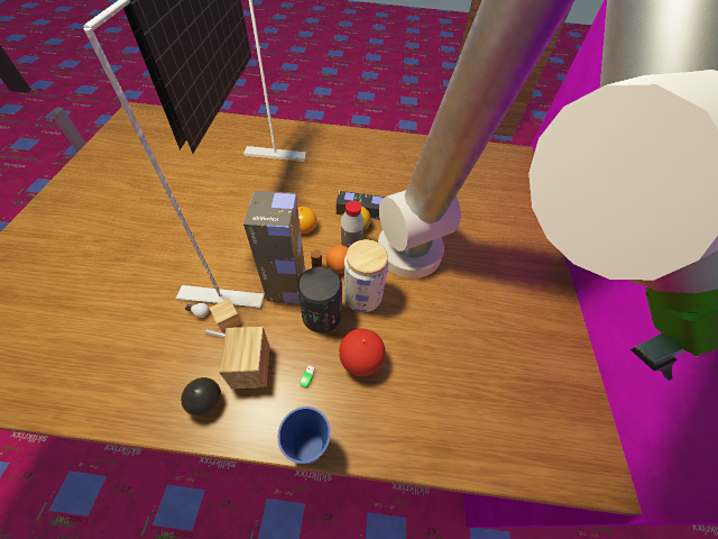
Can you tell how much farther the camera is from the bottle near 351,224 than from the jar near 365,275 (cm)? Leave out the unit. 10.7
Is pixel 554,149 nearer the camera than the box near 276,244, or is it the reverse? pixel 554,149
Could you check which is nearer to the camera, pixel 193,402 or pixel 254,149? pixel 193,402
